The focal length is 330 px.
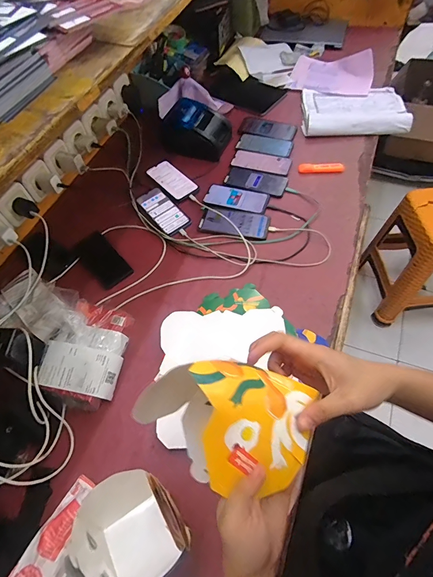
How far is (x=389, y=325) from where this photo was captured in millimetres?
1520

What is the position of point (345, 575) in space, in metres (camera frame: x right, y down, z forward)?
(0.138, 0.306, 0.352)

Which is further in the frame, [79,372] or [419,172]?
[419,172]

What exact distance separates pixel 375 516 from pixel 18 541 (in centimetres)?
51.4

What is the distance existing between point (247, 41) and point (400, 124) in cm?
67.6

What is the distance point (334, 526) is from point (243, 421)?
0.778ft

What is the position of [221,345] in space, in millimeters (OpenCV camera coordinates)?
(11, 112, 651)

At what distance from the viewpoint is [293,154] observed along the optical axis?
96.0 centimetres

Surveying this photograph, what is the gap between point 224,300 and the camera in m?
0.708

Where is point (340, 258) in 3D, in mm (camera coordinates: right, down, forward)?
(287, -70, 762)

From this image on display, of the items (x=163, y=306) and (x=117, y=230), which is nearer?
(x=163, y=306)

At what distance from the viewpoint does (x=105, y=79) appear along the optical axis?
44.2 cm

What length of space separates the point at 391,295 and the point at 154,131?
45.70 inches

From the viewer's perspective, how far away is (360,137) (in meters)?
1.009

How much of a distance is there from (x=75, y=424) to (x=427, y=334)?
152.6cm

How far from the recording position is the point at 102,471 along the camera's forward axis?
0.594 m

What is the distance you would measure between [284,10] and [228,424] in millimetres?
1818

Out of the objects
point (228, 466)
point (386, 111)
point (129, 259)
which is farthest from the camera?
point (386, 111)

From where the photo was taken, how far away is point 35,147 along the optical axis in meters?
0.369

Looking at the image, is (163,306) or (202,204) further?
(202,204)

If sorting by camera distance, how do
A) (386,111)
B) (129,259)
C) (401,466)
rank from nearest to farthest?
(401,466) → (129,259) → (386,111)

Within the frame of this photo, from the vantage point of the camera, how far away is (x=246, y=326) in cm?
66.5

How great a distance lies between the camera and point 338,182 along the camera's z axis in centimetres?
90.2
